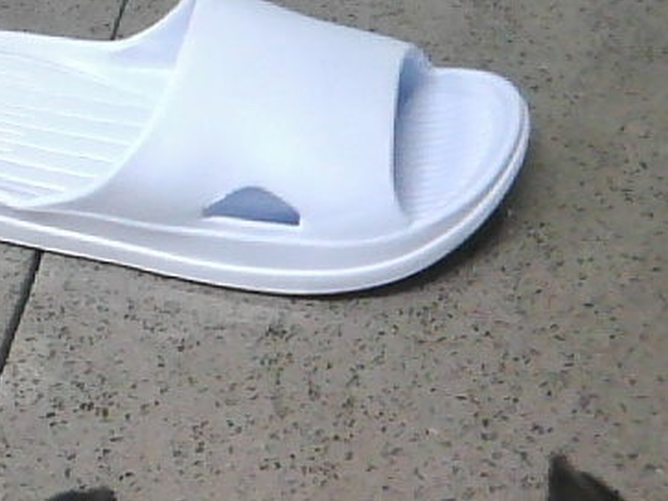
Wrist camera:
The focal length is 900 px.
What's farther from the viewpoint: the surface at <142, 280> or the surface at <479, 24>?

surface at <479, 24>

Can you tell how far the surface at <98, 43> is from the camera in inches?

13.7

Depth reading at the surface at <380, 111> in inches?

11.9

How far is the surface at <223, 124> from where the picture was taken in inches?

11.3

the depth at the surface at <387, 350> in inches?

11.5

What's the distance to the surface at <140, 212> from the camera position in inches?

11.4

Estimate the distance that separates the surface at <140, 212> and the surface at <380, 111>. Use inches.

3.4

